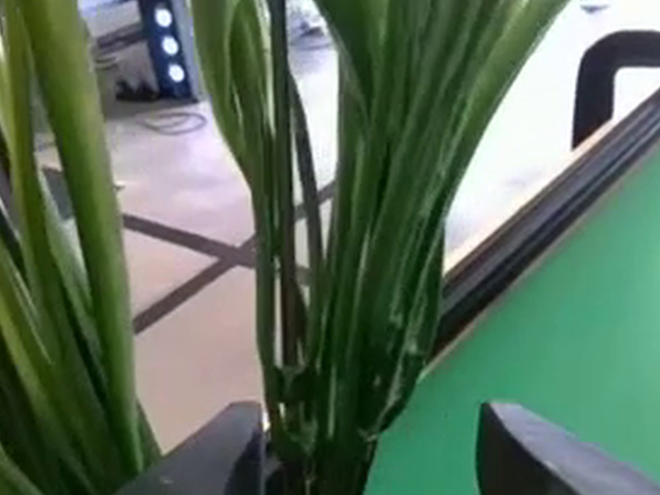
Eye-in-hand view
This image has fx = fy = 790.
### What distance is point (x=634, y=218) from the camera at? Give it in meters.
0.472 metres.

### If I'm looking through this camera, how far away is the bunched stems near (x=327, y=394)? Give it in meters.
0.099 metres.

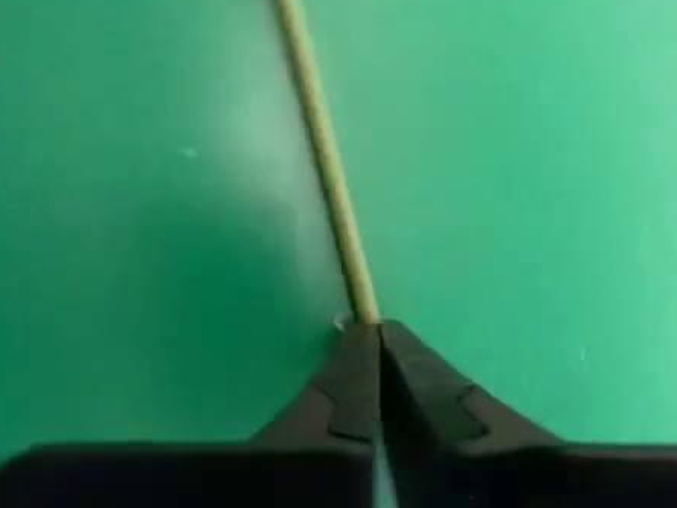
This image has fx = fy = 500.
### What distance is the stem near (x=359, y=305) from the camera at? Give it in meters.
0.111 metres.

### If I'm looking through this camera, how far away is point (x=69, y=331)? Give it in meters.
0.098 metres.

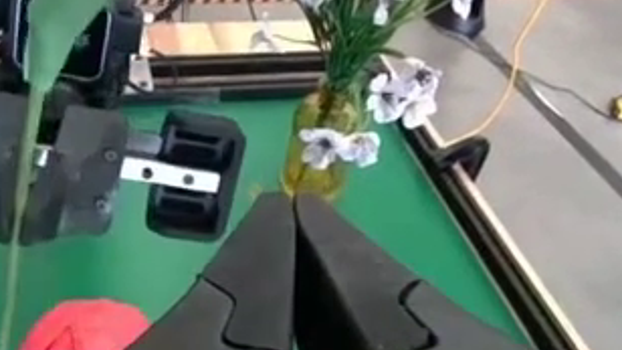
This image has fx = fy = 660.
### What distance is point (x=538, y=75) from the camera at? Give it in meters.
2.653 metres.

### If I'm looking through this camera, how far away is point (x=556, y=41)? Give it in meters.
2.885 metres.

